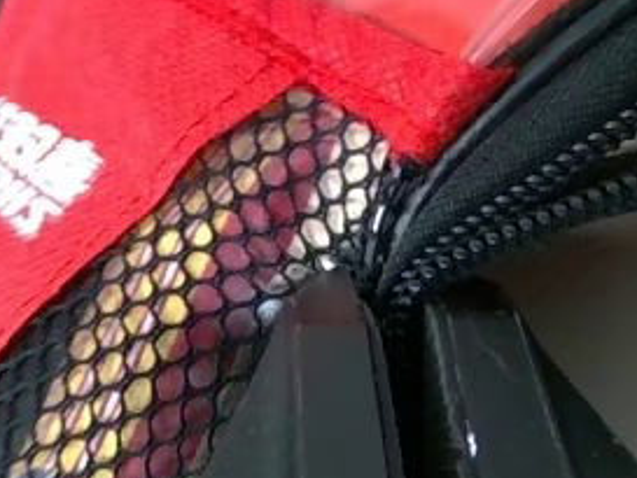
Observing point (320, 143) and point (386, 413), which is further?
point (320, 143)

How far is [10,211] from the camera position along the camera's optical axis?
12.3 cm

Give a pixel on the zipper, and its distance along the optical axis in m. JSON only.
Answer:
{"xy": [628, 127], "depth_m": 0.076}

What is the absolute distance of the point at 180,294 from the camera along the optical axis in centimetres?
10.0

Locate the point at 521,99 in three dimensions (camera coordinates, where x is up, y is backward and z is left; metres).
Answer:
(0.012, -0.080, -0.017)

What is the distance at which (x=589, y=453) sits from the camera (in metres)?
0.069

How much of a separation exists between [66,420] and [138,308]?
0.016 metres

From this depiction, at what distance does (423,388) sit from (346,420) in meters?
0.013

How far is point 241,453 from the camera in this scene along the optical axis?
2.71 inches

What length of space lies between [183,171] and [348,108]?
0.073 feet

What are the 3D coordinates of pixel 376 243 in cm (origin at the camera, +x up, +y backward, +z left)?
(0.0, -8.8, -0.6)

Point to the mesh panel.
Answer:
(148, 446)

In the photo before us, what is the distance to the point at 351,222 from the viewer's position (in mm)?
92

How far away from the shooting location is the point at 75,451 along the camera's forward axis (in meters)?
0.103

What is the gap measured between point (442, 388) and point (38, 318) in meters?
0.060

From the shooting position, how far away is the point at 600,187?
0.079m

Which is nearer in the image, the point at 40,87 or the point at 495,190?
the point at 495,190

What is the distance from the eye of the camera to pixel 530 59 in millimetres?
82

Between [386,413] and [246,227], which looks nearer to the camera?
[386,413]
